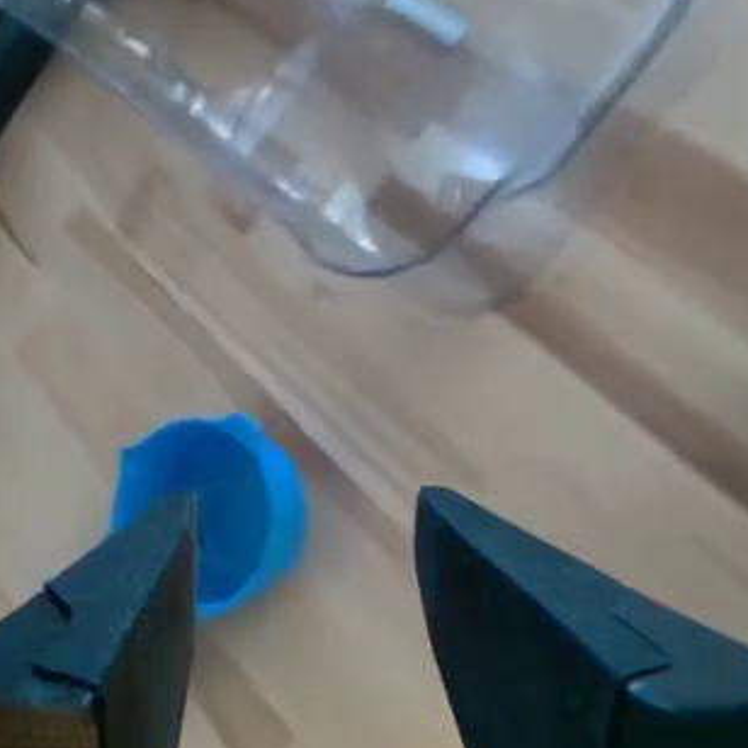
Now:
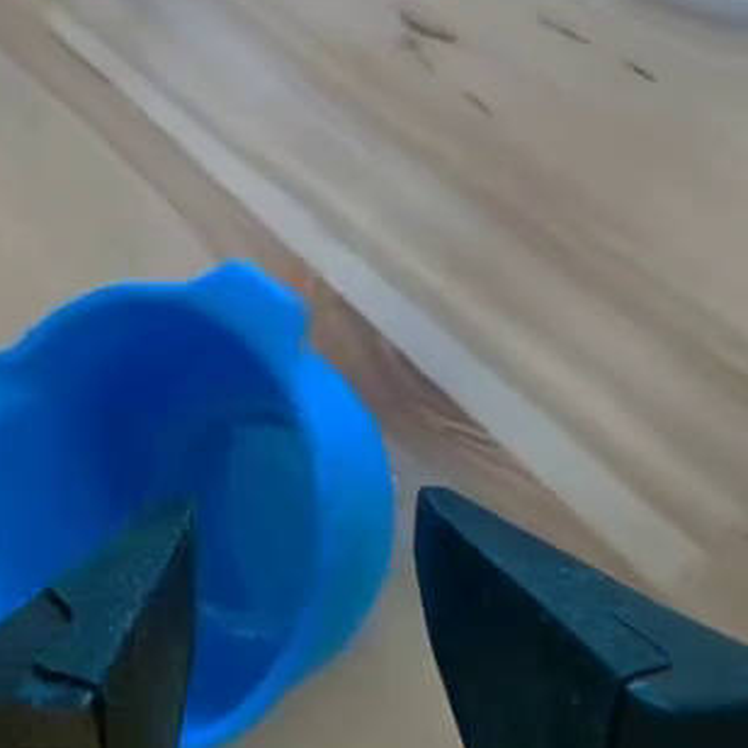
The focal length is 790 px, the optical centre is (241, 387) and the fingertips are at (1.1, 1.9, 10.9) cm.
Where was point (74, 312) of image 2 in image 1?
[175, 434]
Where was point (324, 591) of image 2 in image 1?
[274, 543]
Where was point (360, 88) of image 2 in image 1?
[294, 314]
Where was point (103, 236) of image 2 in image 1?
[168, 378]
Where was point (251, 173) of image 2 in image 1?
[243, 349]
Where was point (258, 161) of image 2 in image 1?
[246, 344]
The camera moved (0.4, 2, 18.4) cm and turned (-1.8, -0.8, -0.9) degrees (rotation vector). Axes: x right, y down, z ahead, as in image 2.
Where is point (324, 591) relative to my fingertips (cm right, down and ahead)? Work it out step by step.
Same point in image 1: (274, 543)
Lens distortion: small
Corrected for the turn = (274, 543) rotated by (1.8, 0.8, 0.9) degrees = (283, 518)
Shift in y = 518 − 591 = -73 px
Pixels from centre = 518 − 387 = 131 px
Depth = (focal length × move down − pixels from centre × move ahead) / shift = (790 × 2 − 131 × 18.4) / (-73) = (1580 − 2410.4) / (-73) = -830.4 / (-73) = 11.4 cm
Right of the camera = (x − centre x) × depth / focal length = (324 − 241) × 11.4 / 790 = 1.2 cm
Down from the camera = (y − centre y) × depth / focal length = (591 − 387) × 11.4 / 790 = 2.9 cm
Offset = (right, down, depth) − fingertips = (1.2, 2.9, 11.4) − (1.1, 1.9, 10.9) = (0.1, 1.0, 0.5) cm
Is that point where the fingertips would close? maybe
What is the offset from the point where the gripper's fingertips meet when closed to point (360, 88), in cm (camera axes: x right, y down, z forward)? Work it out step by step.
Same point in image 1: (294, 314)
Lens distortion: small
Corrected for the turn = (294, 314) rotated by (1.8, 0.8, 0.9) degrees = (307, 290)
Shift in y = 290 − 88 = 202 px
Pixels from centre = 290 − 387 = -97 px
Depth = (focal length × move down − pixels from centre × move ahead) / shift = (790 × 2 − (-97) × 18.4) / 202 = (1580 − (-1784.8)) / 202 = 3364.8 / 202 = 16.7 cm
Right of the camera = (x − centre x) × depth / focal length = (360 − 241) × 16.7 / 790 = 2.5 cm
Down from the camera = (y − centre y) × depth / focal length = (88 − 387) × 16.7 / 790 = -6.3 cm
Offset = (right, down, depth) − fingertips = (2.5, -6.3, 16.7) − (1.1, 1.9, 10.9) = (1.4, -8.2, 5.8) cm
Is that point where the fingertips would close? no
